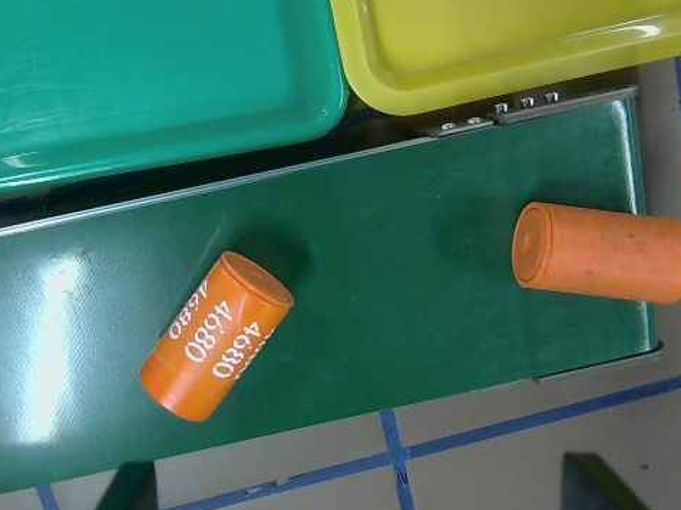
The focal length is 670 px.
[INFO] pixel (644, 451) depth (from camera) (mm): 505
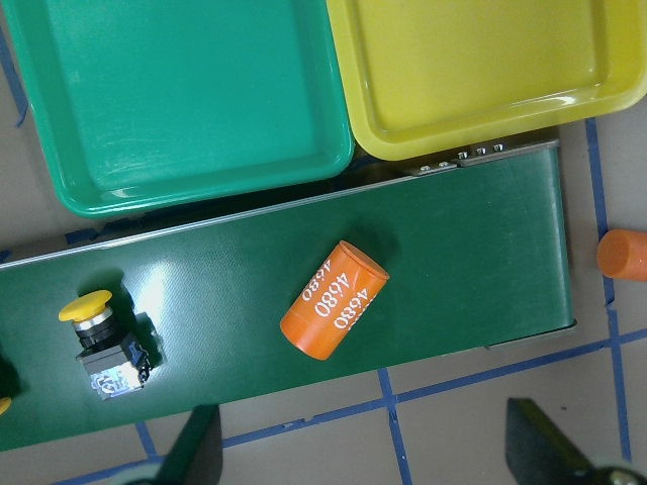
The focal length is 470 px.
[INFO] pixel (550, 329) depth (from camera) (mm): 390
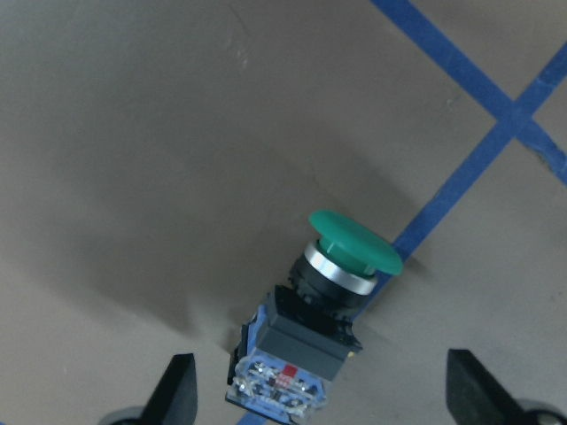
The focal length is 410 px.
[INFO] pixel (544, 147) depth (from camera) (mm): 175
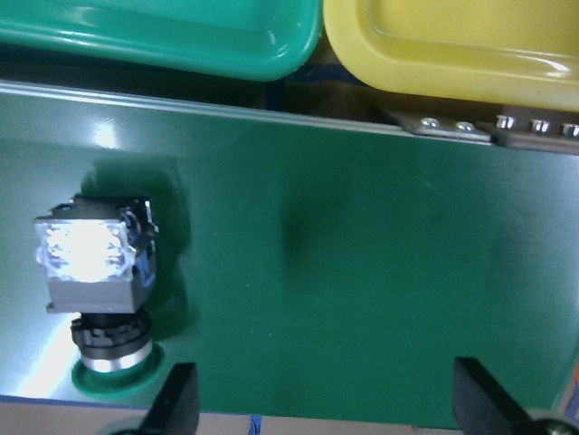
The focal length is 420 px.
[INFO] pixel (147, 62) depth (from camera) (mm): 197
